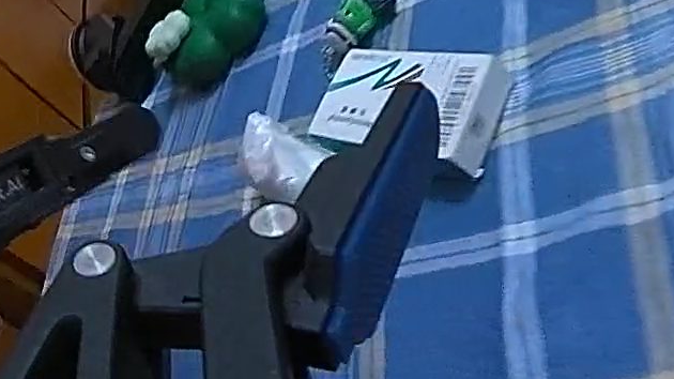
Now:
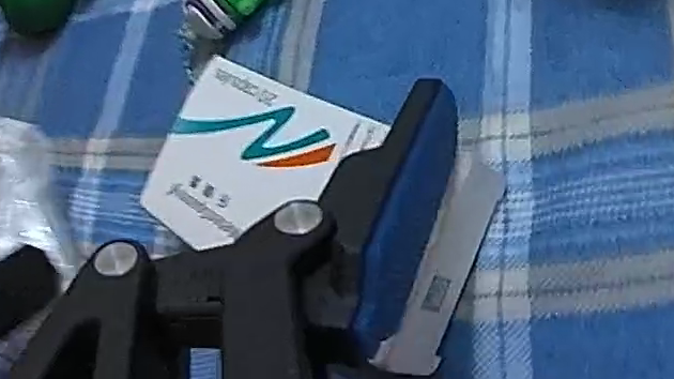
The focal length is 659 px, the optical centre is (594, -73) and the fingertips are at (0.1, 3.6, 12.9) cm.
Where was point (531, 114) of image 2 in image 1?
[527, 46]
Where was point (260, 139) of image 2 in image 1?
[382, 78]
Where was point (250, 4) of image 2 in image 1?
[366, 28]
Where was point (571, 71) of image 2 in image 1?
[546, 22]
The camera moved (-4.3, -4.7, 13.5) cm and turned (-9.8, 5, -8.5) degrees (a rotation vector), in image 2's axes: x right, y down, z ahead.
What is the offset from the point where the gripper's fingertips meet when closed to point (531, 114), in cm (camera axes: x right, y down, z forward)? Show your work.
In image 1: (527, 46)
Lens distortion: small
Without the rotation = (527, 46) rotated by (9.8, -5, 8.5) degrees = (461, -82)
Disparity in y = -82 - 114 = -196 px
Pixels from centre = -82 - (-73) = -9 px
Depth = (focal length × move down - pixels from centre × move ahead) / disparity = (659 × (-4.7) - (-9) × 13.5) / (-196) = (-3097.3 - (-121.5)) / (-196) = -2975.8 / (-196) = 15.2 cm
Right of the camera = (x - centre x) × depth / focal length = (531 - 594) × 15.2 / 659 = -1.5 cm
Down from the camera = (y - centre y) × depth / focal length = (114 - (-73)) × 15.2 / 659 = 4.3 cm
Offset = (right, down, depth) - fingertips = (-1.5, 4.3, 15.2) - (0.1, 3.6, 12.9) = (-1.6, 0.7, 2.3) cm
Between the fingers? no
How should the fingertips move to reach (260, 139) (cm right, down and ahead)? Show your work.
In image 1: (382, 78)
Lens distortion: too large to triangulate
Depth ≈ 13.6 cm
Right of the camera ≈ -7.9 cm
Down from the camera ≈ 5.0 cm
Offset = (right, down, depth) - fingertips = (-7.9, 5.0, 13.6) - (0.1, 3.6, 12.9) = (-8.0, 1.4, 0.7) cm
Between the fingers? no
